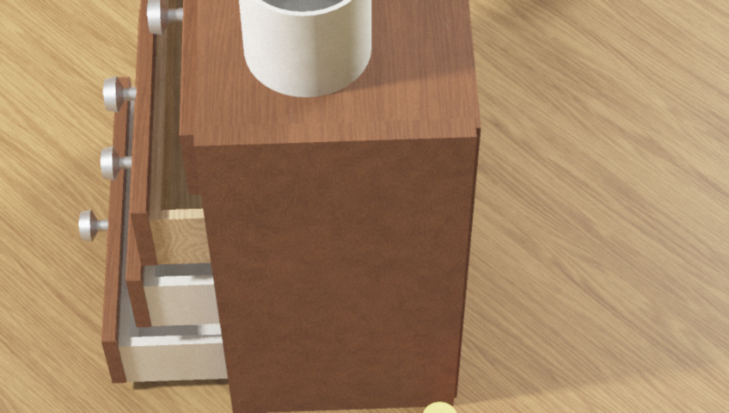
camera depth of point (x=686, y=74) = 1.6 metres.
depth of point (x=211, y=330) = 1.4 metres.
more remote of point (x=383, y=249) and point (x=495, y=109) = Point (x=495, y=109).
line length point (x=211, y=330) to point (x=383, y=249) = 0.3 metres.
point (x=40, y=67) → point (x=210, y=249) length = 0.5 metres.
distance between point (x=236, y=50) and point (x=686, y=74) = 0.6 metres.
